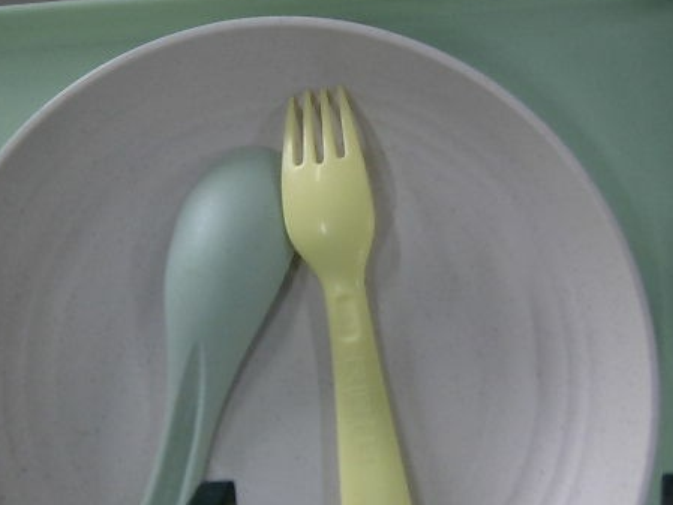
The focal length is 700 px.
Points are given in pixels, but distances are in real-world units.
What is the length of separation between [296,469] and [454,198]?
0.095 meters

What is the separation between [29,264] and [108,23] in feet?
0.262

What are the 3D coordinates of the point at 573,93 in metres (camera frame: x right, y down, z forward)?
(0.075, -0.050, 0.215)

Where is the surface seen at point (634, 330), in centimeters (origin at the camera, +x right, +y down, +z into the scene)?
(8.1, 2.1, 18.4)

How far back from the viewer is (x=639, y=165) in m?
0.212

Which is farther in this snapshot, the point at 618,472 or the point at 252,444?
the point at 252,444

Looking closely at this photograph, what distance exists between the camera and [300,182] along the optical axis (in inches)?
7.92

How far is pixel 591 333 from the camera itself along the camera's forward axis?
0.195 meters

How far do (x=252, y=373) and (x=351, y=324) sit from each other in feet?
0.118

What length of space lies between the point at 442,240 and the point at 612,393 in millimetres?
66

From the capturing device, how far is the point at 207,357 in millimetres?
205

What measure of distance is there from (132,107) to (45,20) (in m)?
0.053

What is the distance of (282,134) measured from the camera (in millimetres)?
214

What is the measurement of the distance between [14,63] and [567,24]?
0.583 feet

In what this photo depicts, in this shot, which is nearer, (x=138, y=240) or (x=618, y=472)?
(x=618, y=472)

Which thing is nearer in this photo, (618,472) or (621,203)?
(618,472)

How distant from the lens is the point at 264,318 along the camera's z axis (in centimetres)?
21.6

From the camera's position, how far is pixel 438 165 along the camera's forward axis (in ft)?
0.690

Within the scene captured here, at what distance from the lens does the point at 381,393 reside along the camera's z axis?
0.667 ft

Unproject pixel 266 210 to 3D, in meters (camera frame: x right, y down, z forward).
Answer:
(-0.020, -0.012, 0.202)

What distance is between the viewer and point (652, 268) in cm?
20.9
